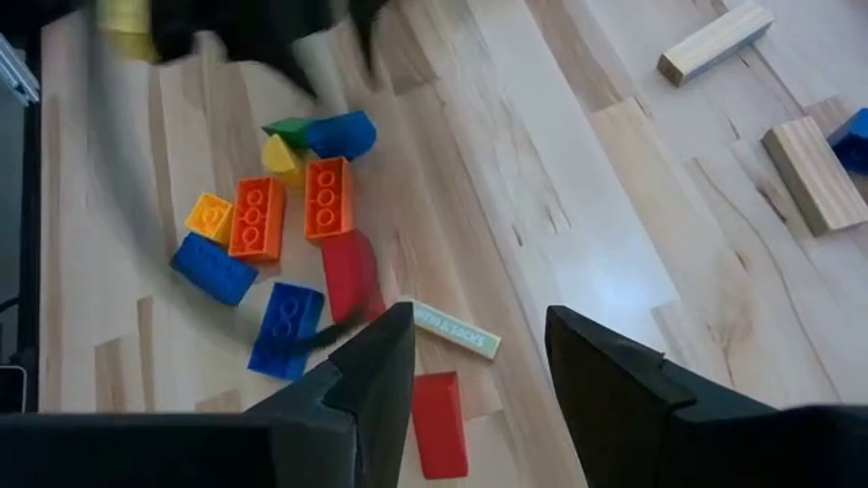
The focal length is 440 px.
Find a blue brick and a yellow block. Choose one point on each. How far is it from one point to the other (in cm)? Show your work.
Blue brick: at (221, 275), depth ≈ 33.3 cm
Yellow block: at (209, 221), depth ≈ 35.1 cm
Gap in the image plane ≈ 4.6 cm
Depth gap = 35.1 − 33.3 = 1.8 cm
Total distance = √(gap in the image plane² + depth gap²) = √(4.6² + 1.8²) = 4.9 cm
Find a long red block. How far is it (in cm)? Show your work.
Location: (438, 422)
Opposite edges: (415, 429), (461, 423)
Size in pixels = √((461 − 415)² + (429 − 423)²) = 46 px
Real size ≈ 2.9 cm
Depth = focal length × real size / size in pixels = 440 × 2.9 / 46 = 27.7 cm
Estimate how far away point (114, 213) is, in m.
0.402
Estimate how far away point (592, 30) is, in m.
0.353
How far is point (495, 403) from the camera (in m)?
0.286
